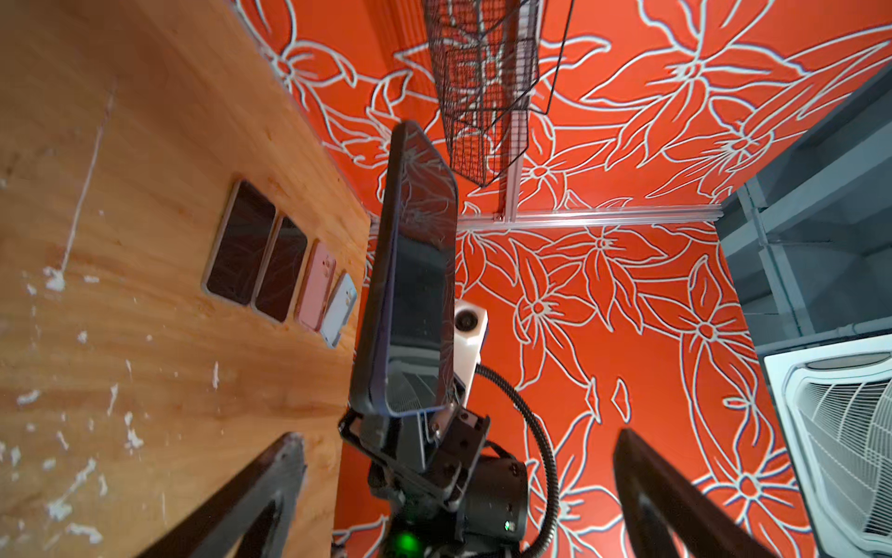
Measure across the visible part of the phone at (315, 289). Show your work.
True size ≈ 14.6 cm
Opposite edges: (306, 326), (326, 248)
Size in pixels = sqrt((326 - 306)^2 + (326 - 248)^2) = 81 px
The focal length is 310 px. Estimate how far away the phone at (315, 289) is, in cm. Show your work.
Distance from the camera = focal length * true size / size in pixels = 310 * 14.6 / 81 = 55.9 cm
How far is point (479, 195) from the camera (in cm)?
81.6
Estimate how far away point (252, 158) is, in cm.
43.5
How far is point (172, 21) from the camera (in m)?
0.328
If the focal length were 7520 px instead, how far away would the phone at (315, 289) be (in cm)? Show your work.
Distance from the camera = focal length * true size / size in pixels = 7520 * 14.6 / 81 = 1355.5 cm
